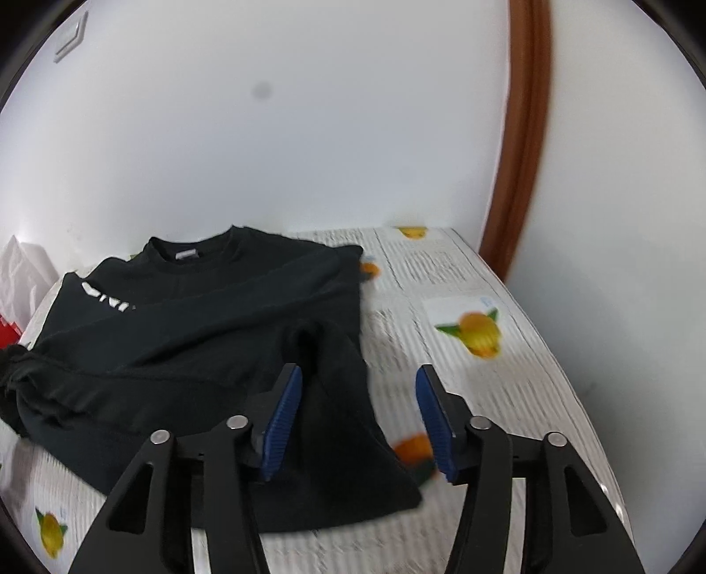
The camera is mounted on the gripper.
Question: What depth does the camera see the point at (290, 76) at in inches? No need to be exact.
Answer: Approximately 11 in

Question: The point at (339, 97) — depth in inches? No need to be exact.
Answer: Approximately 12 in

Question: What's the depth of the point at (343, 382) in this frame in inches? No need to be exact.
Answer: Approximately 8 in

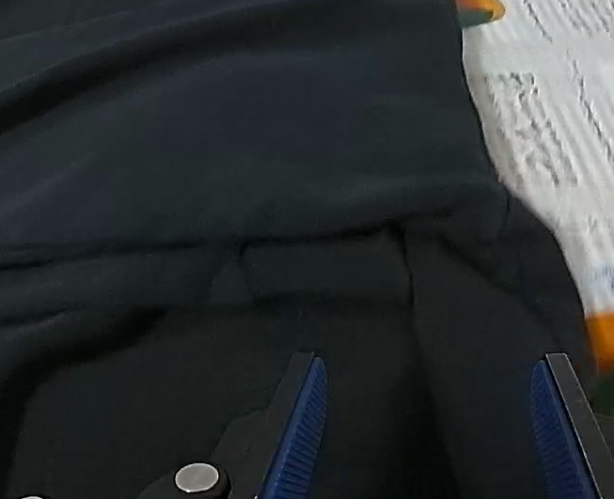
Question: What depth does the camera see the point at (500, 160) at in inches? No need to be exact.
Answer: Approximately 10 in

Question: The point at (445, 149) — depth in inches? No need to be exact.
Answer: Approximately 8 in

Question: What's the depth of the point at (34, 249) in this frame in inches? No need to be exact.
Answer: Approximately 8 in

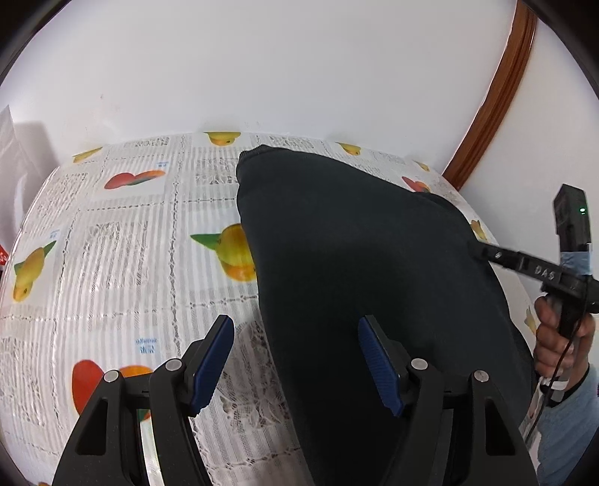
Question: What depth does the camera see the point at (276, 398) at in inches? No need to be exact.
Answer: Approximately 5 in

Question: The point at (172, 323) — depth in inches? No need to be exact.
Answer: Approximately 6 in

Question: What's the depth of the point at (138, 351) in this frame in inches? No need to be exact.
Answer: Approximately 5 in

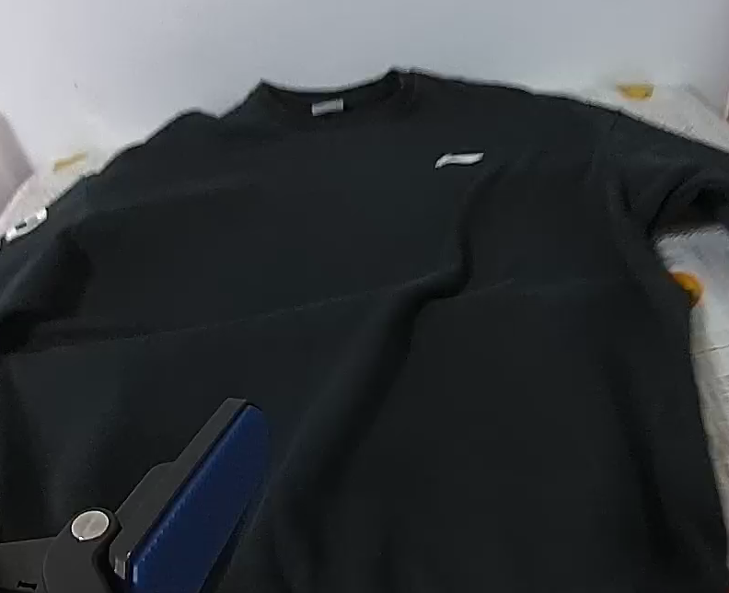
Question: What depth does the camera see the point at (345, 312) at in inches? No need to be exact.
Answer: Approximately 15 in

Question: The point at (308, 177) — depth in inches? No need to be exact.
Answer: Approximately 22 in

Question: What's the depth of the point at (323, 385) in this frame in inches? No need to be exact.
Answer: Approximately 13 in

